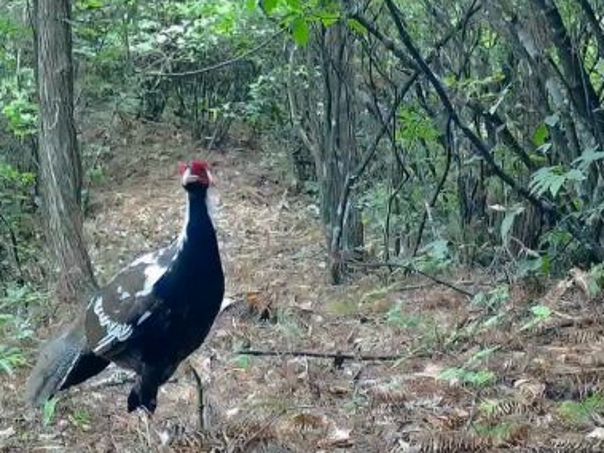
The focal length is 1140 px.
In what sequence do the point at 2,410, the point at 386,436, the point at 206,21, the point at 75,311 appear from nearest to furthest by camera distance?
the point at 386,436, the point at 2,410, the point at 75,311, the point at 206,21

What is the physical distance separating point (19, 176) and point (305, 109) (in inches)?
109

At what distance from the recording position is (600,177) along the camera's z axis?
592 cm

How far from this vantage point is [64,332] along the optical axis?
219 inches

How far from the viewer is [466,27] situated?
7688mm

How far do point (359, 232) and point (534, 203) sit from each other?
129 inches

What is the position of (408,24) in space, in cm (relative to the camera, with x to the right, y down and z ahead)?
(84, -158, 891)

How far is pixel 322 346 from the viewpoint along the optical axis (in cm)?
676

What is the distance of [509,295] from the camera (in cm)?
646

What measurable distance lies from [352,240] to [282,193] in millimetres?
4539

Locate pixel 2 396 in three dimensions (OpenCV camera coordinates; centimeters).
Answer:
(-154, 87, 598)

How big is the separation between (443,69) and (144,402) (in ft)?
13.2

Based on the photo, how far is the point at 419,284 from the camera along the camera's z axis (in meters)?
7.81

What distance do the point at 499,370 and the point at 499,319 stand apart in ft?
2.75

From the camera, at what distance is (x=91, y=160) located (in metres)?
13.8

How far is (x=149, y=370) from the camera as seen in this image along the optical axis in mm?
4993

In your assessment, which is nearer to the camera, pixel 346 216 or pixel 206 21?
pixel 346 216

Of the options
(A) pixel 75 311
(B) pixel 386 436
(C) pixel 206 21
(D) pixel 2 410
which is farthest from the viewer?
(C) pixel 206 21

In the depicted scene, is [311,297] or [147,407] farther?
[311,297]

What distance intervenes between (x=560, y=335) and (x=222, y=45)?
29.5 ft

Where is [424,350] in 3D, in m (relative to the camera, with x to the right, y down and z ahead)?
(0.64, 0.64, 5.96)

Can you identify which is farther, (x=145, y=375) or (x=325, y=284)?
(x=325, y=284)

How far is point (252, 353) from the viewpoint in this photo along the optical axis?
20.8 feet
